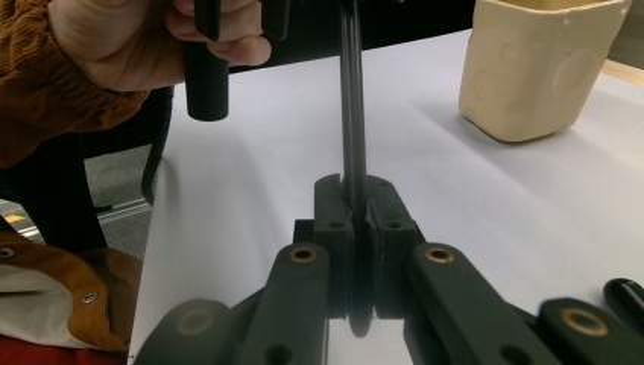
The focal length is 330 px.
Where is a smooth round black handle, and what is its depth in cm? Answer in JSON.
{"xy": [207, 67], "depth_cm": 19.9}
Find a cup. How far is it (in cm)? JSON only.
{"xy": [542, 40], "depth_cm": 23.0}
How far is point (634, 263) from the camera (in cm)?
18.9
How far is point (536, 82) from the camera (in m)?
0.249
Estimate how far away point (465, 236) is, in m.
0.216
